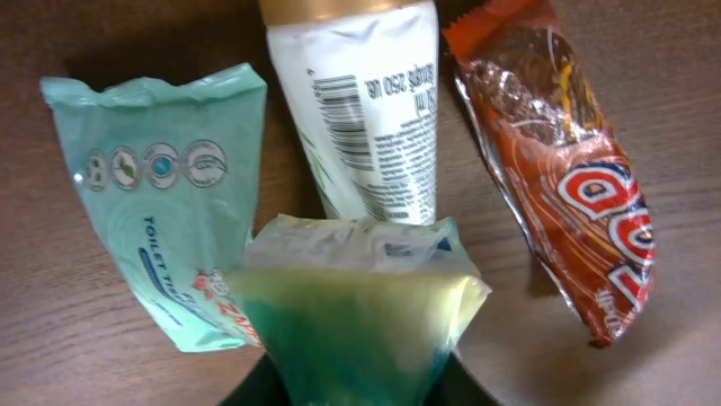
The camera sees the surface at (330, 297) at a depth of 63 mm.
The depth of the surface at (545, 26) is 126 mm.
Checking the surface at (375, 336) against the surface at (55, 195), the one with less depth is the surface at (375, 336).
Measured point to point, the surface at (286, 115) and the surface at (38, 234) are 122 mm apart.
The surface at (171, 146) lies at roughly 114 mm from the camera.
